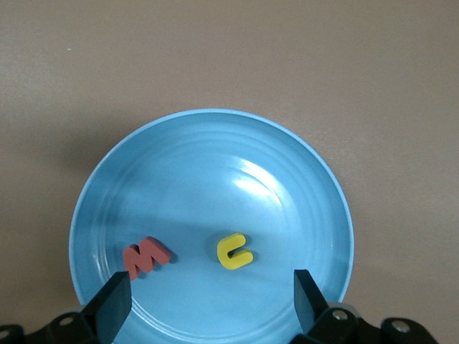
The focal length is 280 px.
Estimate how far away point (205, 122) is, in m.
0.192
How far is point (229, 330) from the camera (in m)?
0.213
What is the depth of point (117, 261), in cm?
20.6
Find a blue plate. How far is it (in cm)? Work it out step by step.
Location: (198, 177)
Edge pixels: (71, 226), (351, 226)
Apparent span = 351 - 71 = 280 px
Physical span ≈ 19.0 cm
Depth = focal length * physical span / apparent span = 280 * 19.0 / 280 = 19.0 cm
